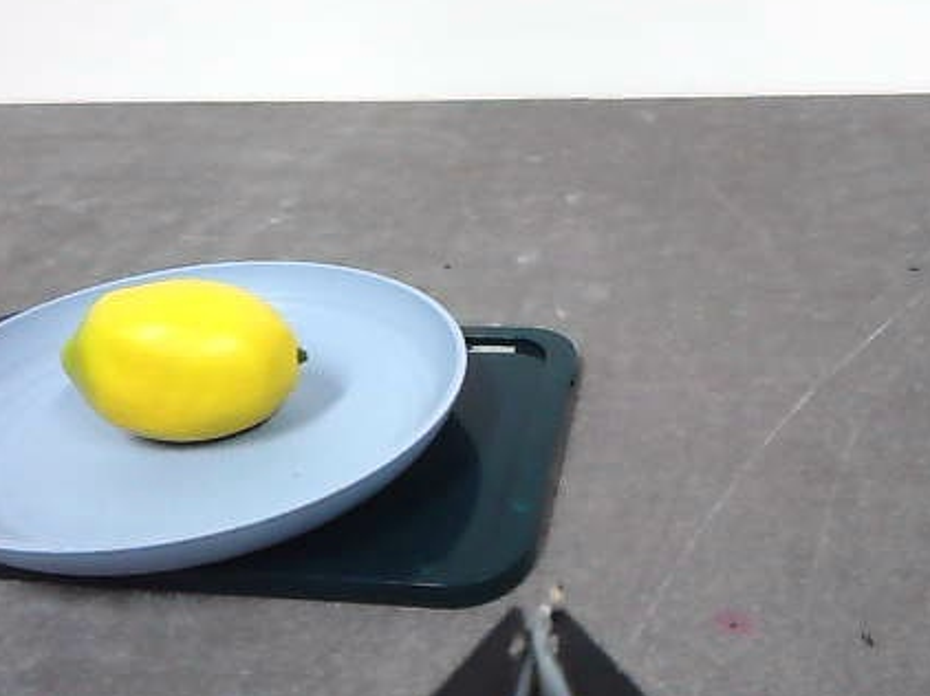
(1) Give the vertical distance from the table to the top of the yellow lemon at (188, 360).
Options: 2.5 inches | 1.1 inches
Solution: 2.5 inches
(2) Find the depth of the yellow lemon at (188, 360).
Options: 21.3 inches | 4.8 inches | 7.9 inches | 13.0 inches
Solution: 13.0 inches
